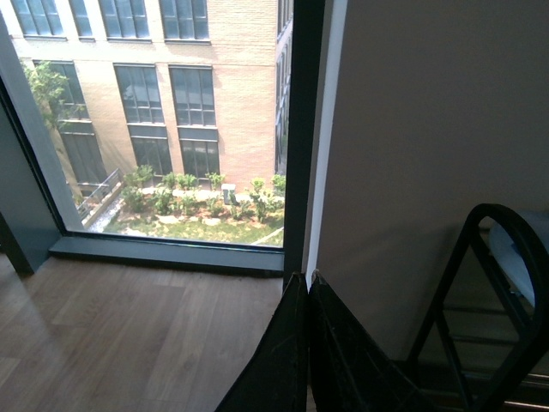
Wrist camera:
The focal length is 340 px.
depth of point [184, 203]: 107 cm
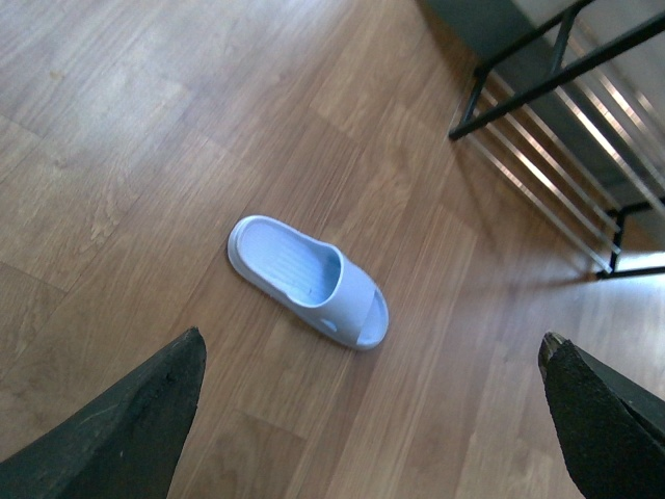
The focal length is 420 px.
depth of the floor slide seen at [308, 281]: 54 cm
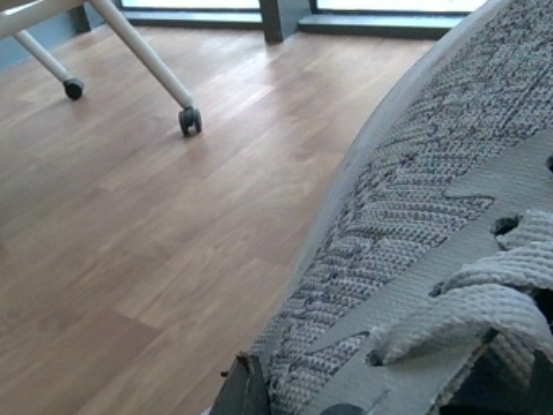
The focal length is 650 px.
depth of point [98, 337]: 92 cm
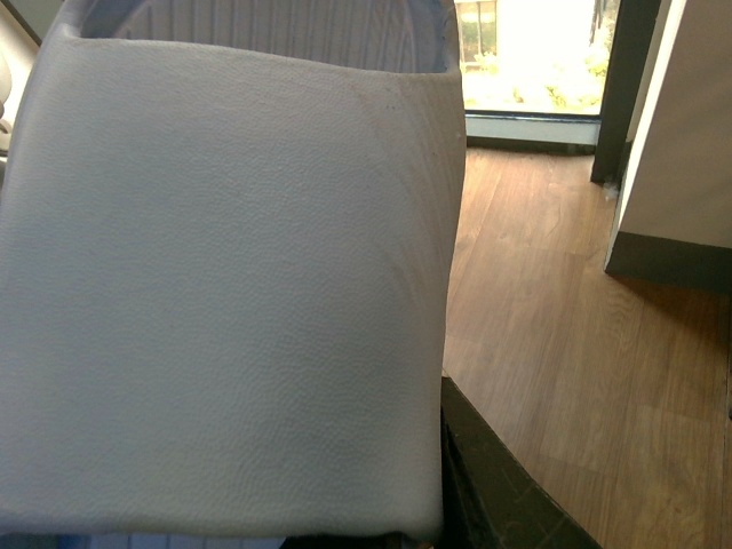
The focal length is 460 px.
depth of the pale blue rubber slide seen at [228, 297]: 6 cm
